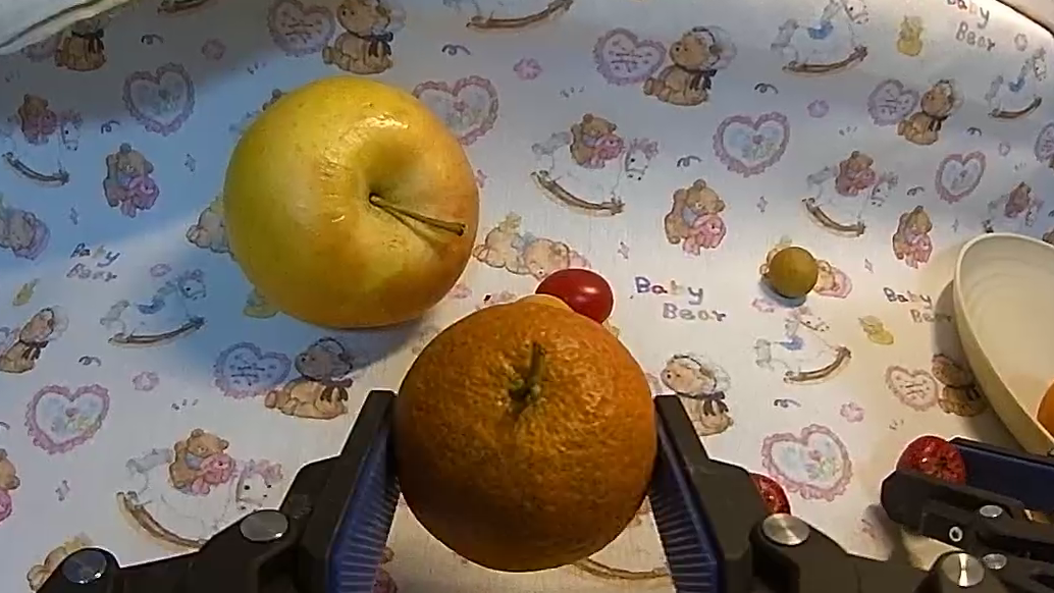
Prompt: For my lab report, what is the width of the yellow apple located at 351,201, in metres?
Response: Approximately 0.088 metres.

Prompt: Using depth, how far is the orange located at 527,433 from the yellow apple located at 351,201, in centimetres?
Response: Around 11.6 centimetres.

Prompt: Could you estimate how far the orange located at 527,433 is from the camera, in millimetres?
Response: The camera is 94 millimetres from the orange located at 527,433.

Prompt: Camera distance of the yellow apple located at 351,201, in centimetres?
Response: I'd estimate 18.8 centimetres.

